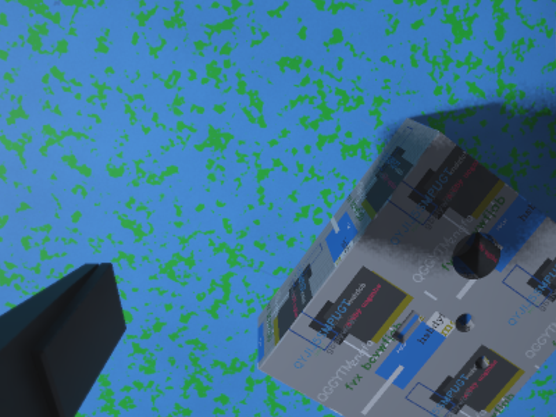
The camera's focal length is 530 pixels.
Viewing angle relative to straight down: 16 degrees
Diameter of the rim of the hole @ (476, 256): 0.016 metres
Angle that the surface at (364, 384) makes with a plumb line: 90 degrees
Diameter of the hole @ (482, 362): 0.005 metres
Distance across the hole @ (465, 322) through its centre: 0.007 metres
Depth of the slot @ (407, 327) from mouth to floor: 0.003 metres
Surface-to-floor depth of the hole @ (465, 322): 0.009 metres
